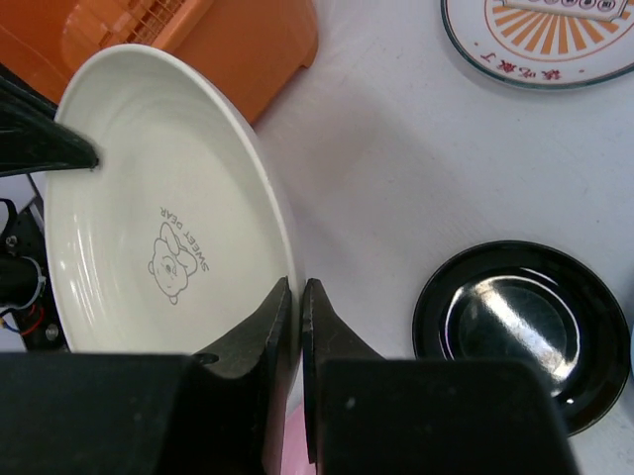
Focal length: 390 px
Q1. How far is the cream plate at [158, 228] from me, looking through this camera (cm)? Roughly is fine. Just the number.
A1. 21

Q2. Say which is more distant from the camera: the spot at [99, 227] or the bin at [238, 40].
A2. bin at [238, 40]

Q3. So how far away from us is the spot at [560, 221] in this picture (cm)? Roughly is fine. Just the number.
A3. 31

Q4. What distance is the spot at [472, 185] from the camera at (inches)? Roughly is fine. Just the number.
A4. 13

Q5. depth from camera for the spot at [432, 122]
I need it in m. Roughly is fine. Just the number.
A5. 0.36

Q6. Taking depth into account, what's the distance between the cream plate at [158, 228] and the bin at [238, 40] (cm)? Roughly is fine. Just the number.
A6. 19

